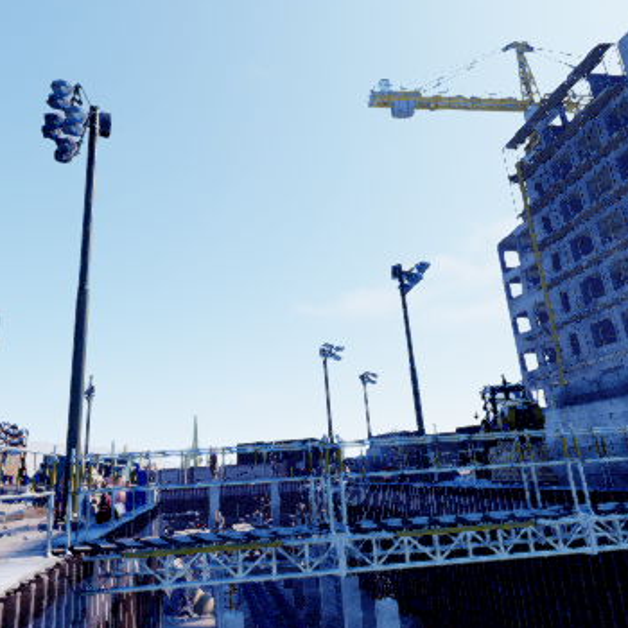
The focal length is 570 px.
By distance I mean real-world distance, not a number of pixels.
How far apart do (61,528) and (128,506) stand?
6.64m

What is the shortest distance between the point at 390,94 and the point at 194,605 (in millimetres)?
62563

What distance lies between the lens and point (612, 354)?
47.3m

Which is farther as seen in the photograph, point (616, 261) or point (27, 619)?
point (616, 261)

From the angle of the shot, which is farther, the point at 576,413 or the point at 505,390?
the point at 505,390

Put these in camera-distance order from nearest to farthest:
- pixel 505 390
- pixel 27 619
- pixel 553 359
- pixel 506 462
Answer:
pixel 27 619 → pixel 506 462 → pixel 505 390 → pixel 553 359

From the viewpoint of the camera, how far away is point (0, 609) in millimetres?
4842

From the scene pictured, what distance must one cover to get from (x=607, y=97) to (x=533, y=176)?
10.5 meters

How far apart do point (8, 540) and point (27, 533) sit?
156 centimetres

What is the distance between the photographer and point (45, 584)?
6.23m

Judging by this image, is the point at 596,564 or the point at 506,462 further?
the point at 506,462

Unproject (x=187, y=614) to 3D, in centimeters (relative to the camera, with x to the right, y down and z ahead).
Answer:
(-774, 1782, 3582)

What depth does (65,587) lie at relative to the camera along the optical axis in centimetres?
714

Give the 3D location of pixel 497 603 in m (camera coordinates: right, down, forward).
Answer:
(6.28, 9.90, 21.27)

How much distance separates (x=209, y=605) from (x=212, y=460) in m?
11.1

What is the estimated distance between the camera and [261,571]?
28737 mm

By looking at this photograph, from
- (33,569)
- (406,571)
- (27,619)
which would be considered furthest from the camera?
(406,571)

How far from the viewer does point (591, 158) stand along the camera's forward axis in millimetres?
48066

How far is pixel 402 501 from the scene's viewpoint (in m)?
30.6

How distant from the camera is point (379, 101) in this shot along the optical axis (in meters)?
75.2

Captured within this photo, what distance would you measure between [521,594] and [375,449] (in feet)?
87.3

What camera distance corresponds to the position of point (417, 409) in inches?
1184

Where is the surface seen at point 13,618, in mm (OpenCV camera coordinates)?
(-2687, 2670, 5214)
